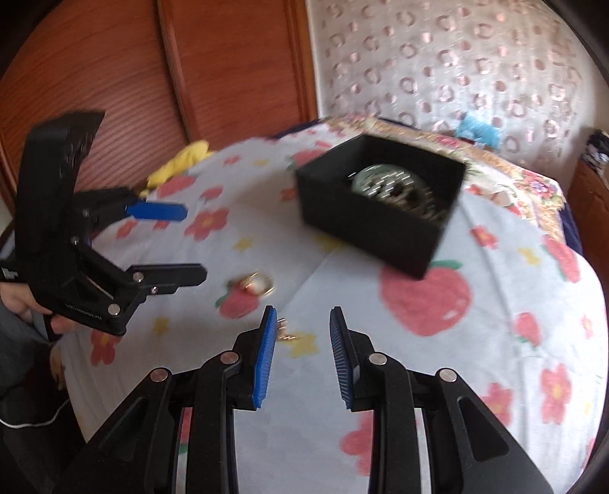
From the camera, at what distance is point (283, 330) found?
0.15 meters

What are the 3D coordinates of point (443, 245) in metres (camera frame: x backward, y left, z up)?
(-0.187, -0.128, 0.010)

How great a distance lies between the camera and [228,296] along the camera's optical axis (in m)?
0.18

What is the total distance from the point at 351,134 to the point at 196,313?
1.14 m

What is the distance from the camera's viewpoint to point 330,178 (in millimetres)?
227

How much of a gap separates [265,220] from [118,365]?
20.2 cm

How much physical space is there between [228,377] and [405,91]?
2.14 m

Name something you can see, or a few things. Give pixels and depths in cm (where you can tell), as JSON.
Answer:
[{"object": "black open box", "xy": [361, 224], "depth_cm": 17.2}, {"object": "wooden wardrobe", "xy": [114, 76]}, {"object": "gold ring", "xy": [257, 283]}, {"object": "green bangle", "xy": [365, 180]}, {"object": "yellow plush toy", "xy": [179, 163], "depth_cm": 53.6}]

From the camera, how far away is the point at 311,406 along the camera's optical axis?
0.12 m

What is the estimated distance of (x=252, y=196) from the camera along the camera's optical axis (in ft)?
0.90

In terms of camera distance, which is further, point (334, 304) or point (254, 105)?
point (254, 105)

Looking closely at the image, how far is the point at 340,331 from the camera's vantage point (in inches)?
3.94

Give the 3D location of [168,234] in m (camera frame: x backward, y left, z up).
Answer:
(-0.244, 0.159, 0.026)

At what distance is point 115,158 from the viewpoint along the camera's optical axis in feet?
1.82

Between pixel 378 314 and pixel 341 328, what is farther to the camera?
pixel 378 314

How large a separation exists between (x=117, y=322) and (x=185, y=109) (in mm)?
879

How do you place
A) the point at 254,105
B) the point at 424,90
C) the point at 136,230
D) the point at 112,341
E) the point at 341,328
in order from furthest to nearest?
the point at 424,90
the point at 254,105
the point at 136,230
the point at 112,341
the point at 341,328

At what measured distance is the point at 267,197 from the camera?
0.874 feet
